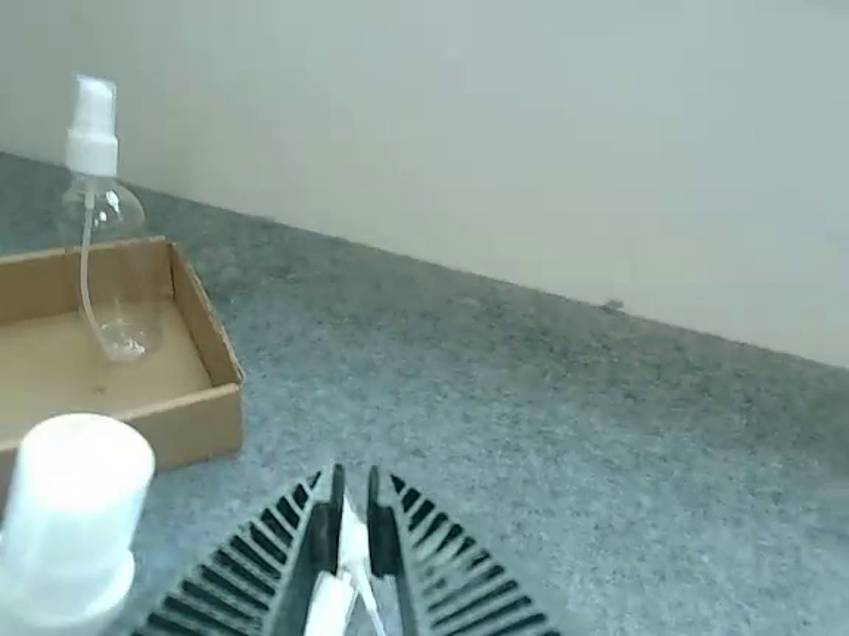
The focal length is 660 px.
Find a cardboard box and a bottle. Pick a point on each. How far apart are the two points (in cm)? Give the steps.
Cardboard box: pixel (2, 354), depth ≈ 37.2 cm
Bottle: pixel (100, 214), depth ≈ 33.2 cm
Gap across the image ≈ 10.0 cm
Depth gap = 37.2 - 33.2 = 4.0 cm
Distance = √(gap across the image² + depth gap²) = √(10.0² + 4.0²) = 10.8 cm
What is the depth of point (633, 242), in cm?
43.7
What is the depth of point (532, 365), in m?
0.411
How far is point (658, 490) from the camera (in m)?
0.341
